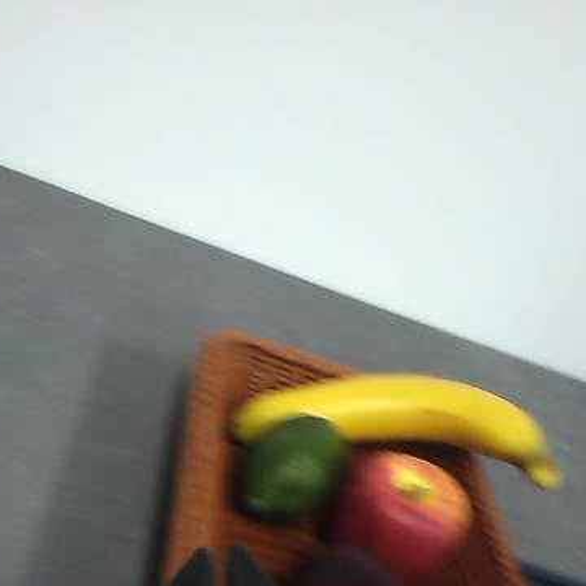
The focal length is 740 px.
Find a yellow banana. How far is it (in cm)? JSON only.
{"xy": [365, 406], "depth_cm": 47.4}
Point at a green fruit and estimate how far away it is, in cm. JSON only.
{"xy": [293, 464], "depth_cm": 41.4}
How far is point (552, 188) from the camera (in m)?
0.72
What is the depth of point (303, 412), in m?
0.46
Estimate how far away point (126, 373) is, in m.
0.52
